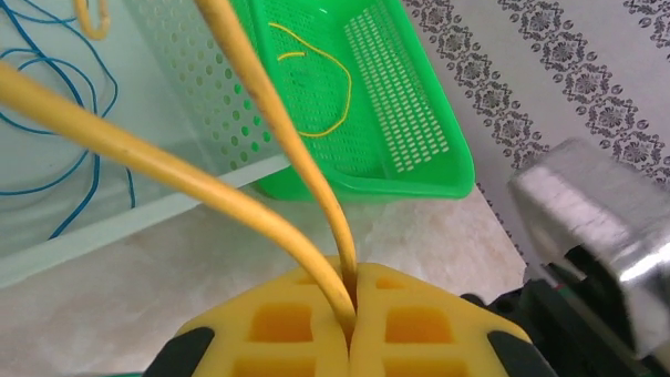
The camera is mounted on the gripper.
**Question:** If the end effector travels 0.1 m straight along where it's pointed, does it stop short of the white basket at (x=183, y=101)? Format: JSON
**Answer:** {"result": true}

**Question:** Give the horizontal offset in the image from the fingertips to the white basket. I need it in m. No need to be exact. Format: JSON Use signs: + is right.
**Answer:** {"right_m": -0.14}

